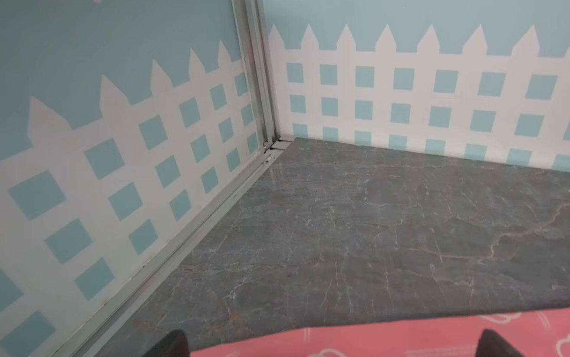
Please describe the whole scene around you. Two light blue panels printed with a white picket fence meet at a corner, with silvery metal framing where they join. Between them lies an empty dark grey surface that looks like marble. Along the near edge is a coral-pink material with white designs, and two dark tips, probably my gripper's, show at the bottom of the view.
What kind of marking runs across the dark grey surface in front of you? It has thin, pale and brownish veins like marble or stone.
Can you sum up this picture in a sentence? I see the corner of an enclosure with picket-fence designs on its walls, a dark marbled surface, and a strip of pink patterned material in front.
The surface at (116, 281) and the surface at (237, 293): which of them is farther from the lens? Of the surface at (116, 281) and the surface at (237, 293), the more distant from the viewpoint is the surface at (116, 281).
